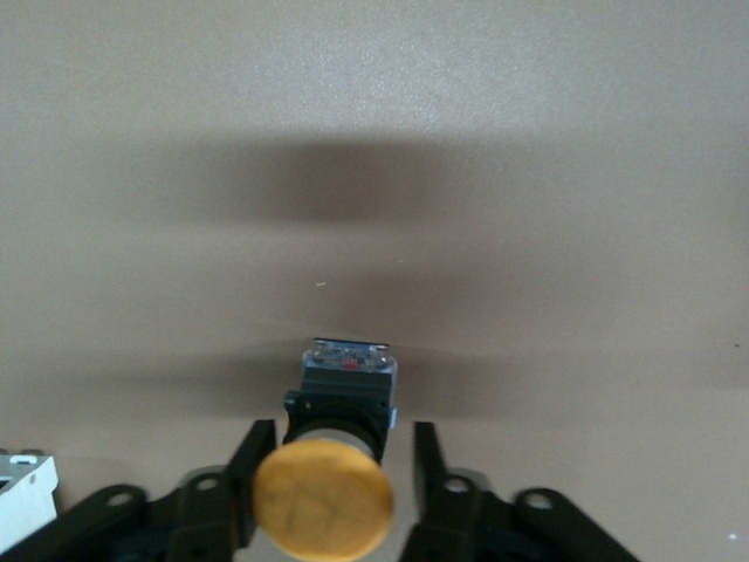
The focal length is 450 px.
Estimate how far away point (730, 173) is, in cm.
17.0
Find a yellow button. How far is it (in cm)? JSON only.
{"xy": [324, 501], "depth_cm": 11.8}
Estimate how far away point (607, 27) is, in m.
0.156
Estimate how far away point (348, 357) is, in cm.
17.8
